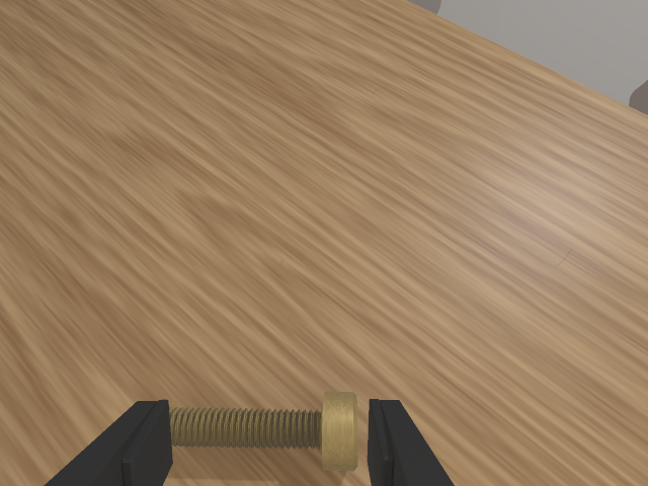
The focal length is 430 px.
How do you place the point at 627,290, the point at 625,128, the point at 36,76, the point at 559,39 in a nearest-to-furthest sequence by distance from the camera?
the point at 627,290 → the point at 625,128 → the point at 36,76 → the point at 559,39

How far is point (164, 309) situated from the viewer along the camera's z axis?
168mm

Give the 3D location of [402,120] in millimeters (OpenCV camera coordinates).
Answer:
(37, -57, 200)

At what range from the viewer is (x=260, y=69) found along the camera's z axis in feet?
0.723

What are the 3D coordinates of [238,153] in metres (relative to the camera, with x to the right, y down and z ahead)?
(-0.040, -0.042, 0.198)

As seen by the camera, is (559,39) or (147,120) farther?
(559,39)

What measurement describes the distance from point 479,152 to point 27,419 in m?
0.207

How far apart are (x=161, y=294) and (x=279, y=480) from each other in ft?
0.270

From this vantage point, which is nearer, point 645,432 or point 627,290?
point 645,432

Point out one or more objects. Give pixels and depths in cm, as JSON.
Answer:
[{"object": "bolt", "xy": [275, 429], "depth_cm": 13.3}]

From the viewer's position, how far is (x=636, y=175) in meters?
0.180

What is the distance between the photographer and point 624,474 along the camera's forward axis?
0.442 feet

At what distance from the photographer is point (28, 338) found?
0.166 m

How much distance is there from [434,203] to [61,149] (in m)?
0.178

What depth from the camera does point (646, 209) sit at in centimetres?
17.3

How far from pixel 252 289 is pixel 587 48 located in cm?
51.9

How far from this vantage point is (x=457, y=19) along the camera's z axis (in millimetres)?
578

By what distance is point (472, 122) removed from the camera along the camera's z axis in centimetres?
19.7
